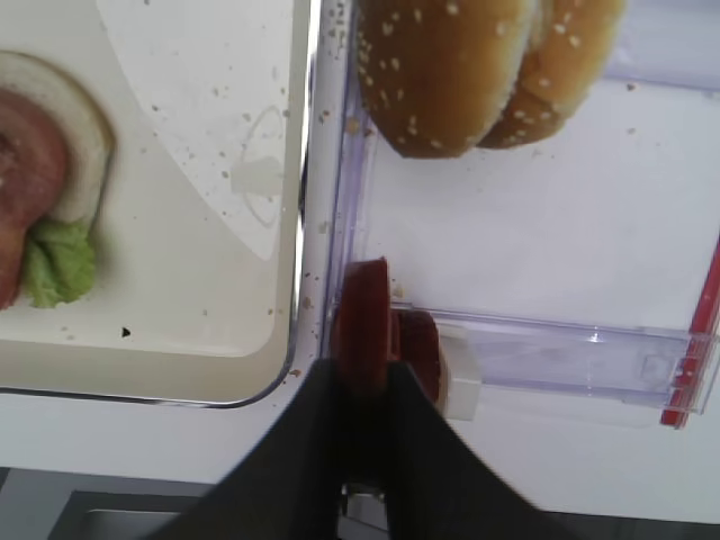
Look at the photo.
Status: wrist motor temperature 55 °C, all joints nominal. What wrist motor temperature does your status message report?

55 °C

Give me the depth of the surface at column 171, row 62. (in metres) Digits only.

0.208

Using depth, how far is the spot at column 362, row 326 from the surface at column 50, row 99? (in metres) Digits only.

0.159

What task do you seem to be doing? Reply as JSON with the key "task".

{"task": "assembling a sandwich or burger"}

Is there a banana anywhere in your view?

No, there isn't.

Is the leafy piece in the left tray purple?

It's green, not purple.

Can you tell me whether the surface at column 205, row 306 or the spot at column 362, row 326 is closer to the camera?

spot at column 362, row 326

